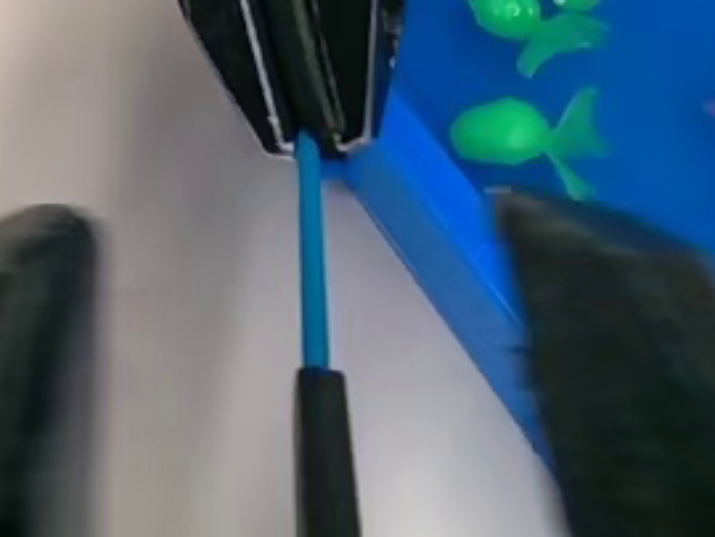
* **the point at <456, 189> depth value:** 201 millimetres
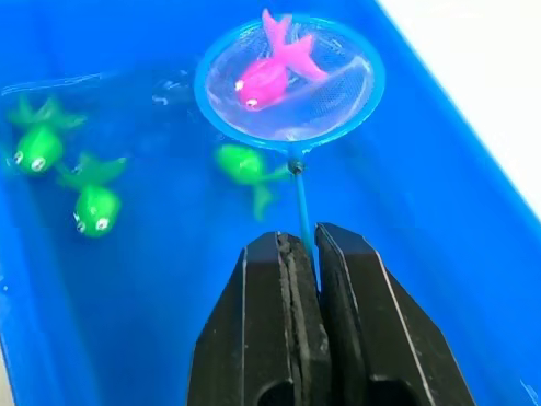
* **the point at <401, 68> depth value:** 209 millimetres
